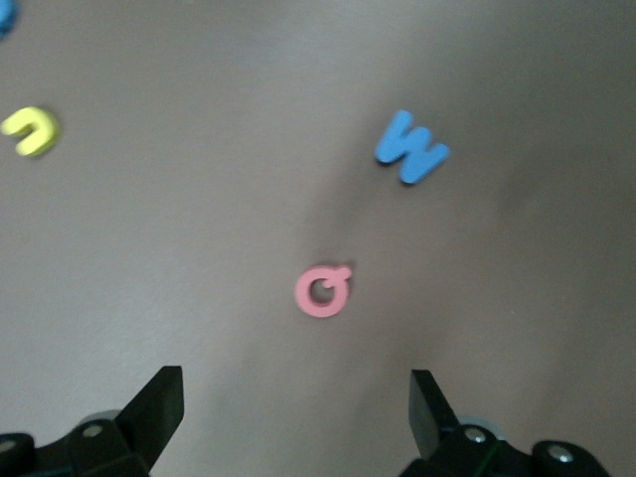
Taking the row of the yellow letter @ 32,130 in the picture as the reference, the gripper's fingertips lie below it.
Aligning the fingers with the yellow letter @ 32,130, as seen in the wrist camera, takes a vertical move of 125 millimeters up.
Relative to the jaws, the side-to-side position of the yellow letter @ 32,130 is 168 millimeters left.
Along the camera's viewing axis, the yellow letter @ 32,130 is 236 millimeters out.
